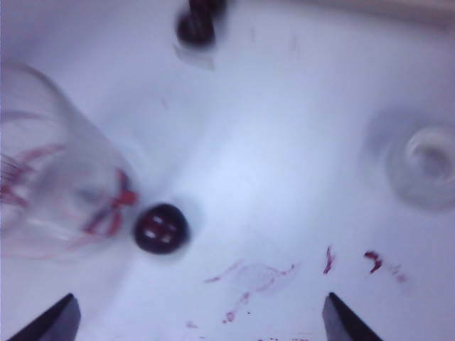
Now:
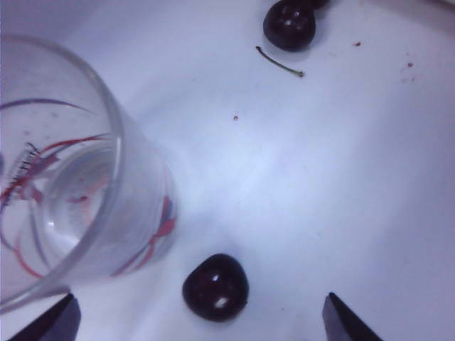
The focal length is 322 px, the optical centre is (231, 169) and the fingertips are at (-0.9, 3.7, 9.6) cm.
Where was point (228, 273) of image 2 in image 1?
[170, 217]
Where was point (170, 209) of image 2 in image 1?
[128, 183]
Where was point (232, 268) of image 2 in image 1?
[172, 213]
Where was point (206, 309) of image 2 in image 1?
[154, 245]
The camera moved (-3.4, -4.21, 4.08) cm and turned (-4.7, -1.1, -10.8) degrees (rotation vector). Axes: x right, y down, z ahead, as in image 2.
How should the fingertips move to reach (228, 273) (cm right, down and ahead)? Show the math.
Match in image 1: (170, 217)
Lens distortion: small
With the camera's turn undone = (170, 217) rotated by (4.7, 1.1, 10.8) degrees = (171, 179)
Disparity in y = 179 - 273 = -94 px
Pixels from centre = 179 - 169 = 10 px
Depth = (focal length * move down - pixels from centre * move ahead) / disparity = (322 * (-4.21) - 10 * 4.08) / (-94) = (-1355.62 - 40.8) / (-94) = -1396.42 / (-94) = 14.9 cm
Right of the camera = (x - centre x) * depth / focal length = (228 - 231) * 14.9 / 322 = -0.1 cm
Down from the camera = (y - centre y) * depth / focal length = (273 - 169) * 14.9 / 322 = 4.8 cm
From the fingertips = (right, down, depth) - fingertips = (-0.1, 4.8, 14.9) - (-0.9, 3.7, 9.6) = (0.8, 1.1, 5.3) cm
Between the fingers? no
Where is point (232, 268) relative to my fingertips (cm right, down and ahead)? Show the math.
Match in image 1: (172, 213)
Lens distortion: small
With the camera's turn undone = (172, 213) rotated by (4.7, 1.1, 10.8) degrees = (174, 175)
Disparity in y = 175 - 268 = -93 px
Pixels from centre = 175 - 169 = 6 px
Depth = (focal length * move down - pixels from centre * move ahead) / disparity = (322 * (-4.21) - 6 * 4.08) / (-93) = (-1355.62 - 24.48) / (-93) = -1380.1 / (-93) = 14.8 cm
Right of the camera = (x - centre x) * depth / focal length = (232 - 231) * 14.8 / 322 = 0.0 cm
Down from the camera = (y - centre y) * depth / focal length = (268 - 169) * 14.8 / 322 = 4.6 cm
From the fingertips = (right, down, depth) - fingertips = (0.0, 4.6, 14.8) - (-0.9, 3.7, 9.6) = (0.9, 0.9, 5.2) cm
Between the fingers? no
